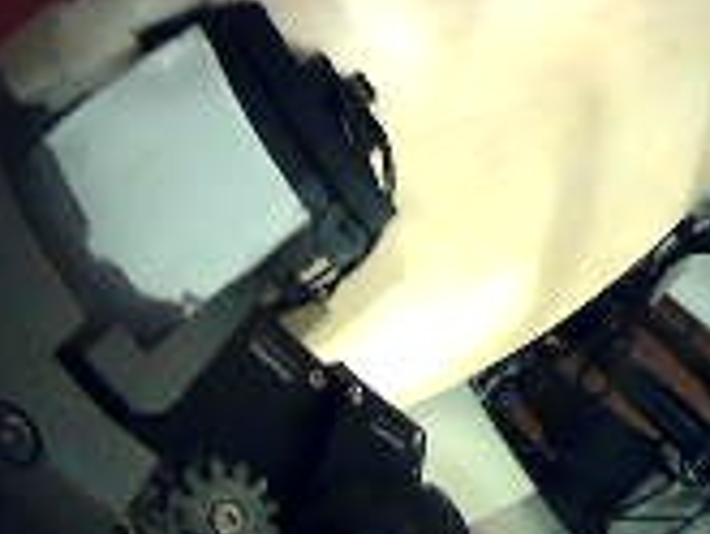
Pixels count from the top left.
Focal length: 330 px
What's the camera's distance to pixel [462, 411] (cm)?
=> 20.7
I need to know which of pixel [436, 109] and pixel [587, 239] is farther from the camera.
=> pixel [587, 239]
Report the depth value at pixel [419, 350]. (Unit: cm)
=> 14.5
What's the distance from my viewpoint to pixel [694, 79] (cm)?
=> 8.6
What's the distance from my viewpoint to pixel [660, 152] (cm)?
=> 11.1
